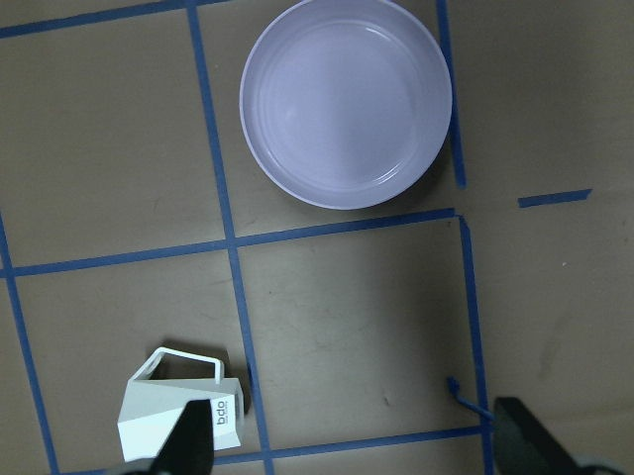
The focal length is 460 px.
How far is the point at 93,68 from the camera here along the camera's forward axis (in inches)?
17.96

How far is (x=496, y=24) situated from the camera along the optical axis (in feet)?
1.46

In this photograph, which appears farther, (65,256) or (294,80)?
(65,256)

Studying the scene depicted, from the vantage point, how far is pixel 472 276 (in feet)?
1.56

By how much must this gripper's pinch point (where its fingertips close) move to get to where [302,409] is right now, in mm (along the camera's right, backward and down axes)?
(-32, -338, 130)

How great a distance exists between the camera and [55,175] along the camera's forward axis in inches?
18.51

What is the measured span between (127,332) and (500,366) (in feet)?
1.31

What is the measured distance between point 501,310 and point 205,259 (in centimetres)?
31.4

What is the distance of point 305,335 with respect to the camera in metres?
0.49

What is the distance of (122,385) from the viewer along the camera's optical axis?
0.50 meters

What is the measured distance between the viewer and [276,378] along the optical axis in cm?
49.5

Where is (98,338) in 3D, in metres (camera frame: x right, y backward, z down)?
(-0.240, -0.492, 0.110)

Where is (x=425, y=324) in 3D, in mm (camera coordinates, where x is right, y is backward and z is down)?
(110, -484, 92)

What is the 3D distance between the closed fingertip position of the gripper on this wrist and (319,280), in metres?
0.32

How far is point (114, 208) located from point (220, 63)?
0.601 feet

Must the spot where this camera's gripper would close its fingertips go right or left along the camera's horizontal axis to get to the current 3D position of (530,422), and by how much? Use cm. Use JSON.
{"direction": "right", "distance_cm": 4.6}

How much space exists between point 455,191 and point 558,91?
5.46 inches

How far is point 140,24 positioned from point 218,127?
12.4cm

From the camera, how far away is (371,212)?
46.9cm

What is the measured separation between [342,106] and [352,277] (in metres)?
0.17

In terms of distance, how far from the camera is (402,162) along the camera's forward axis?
457 mm

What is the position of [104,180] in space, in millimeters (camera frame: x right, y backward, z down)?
(-223, -470, -58)

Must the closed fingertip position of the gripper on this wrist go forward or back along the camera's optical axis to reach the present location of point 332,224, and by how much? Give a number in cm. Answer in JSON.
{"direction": "forward", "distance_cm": 31.2}

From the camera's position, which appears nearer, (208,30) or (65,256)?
(208,30)
